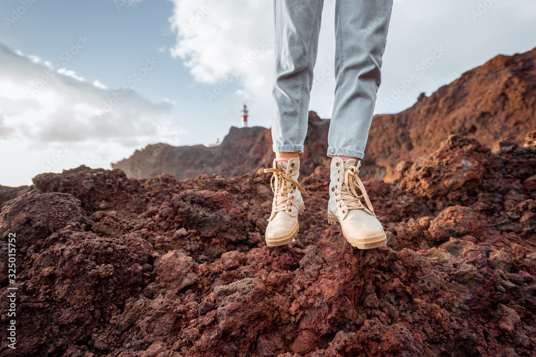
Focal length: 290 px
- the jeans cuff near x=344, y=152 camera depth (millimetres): 807
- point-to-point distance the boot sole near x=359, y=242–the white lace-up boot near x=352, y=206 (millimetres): 115
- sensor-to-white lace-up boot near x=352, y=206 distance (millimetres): 775
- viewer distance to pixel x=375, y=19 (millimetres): 776
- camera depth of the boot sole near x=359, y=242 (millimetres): 691
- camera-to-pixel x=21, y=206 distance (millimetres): 849
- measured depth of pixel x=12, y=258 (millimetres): 751
